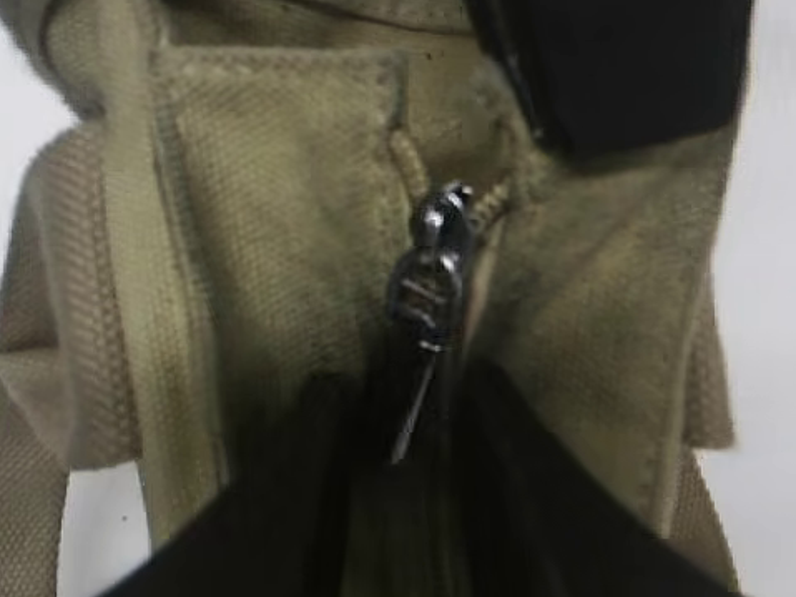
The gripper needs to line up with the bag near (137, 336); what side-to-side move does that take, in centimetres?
I'd say 3.7 cm left.

